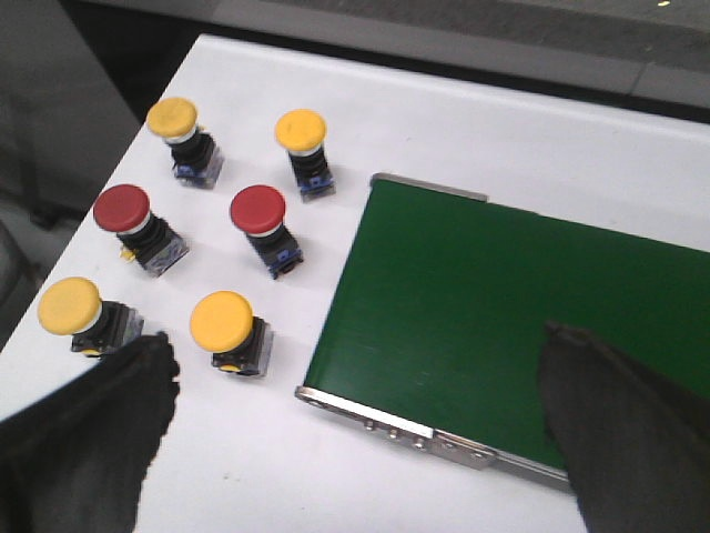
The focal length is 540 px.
What's the camera depth reading for the spot at (539, 230) (cm)?

34.5 cm

how far apart the spot at (230, 334) and the spot at (539, 230)
(Unit: cm)

20.2 cm

Compare the depth of the spot at (230, 334) and the spot at (123, 273); which is closer to the camera?

the spot at (230, 334)

Estimate the distance between the camera and the spot at (391, 78). (Unit: cm)

50.8 cm

Estimate the distance between the camera and the spot at (135, 290). (Unit: cm)

42.1 cm

distance from camera to the spot at (571, 430) (cm)?

9.6 cm

In this picture, how far from the camera is the spot at (288, 294) (cm)?

41.0 cm

